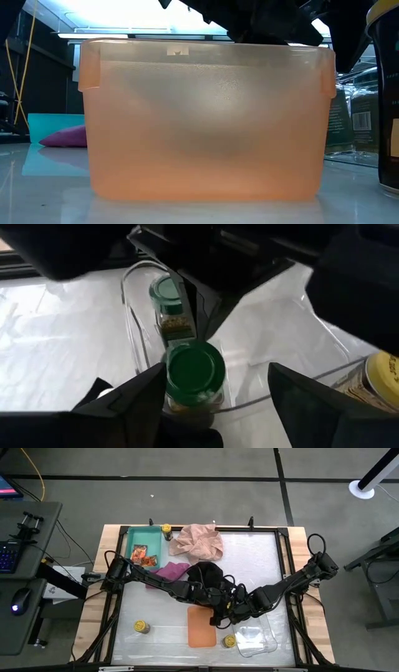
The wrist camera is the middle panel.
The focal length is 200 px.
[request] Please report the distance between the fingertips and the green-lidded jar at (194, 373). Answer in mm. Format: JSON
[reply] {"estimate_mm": 20}
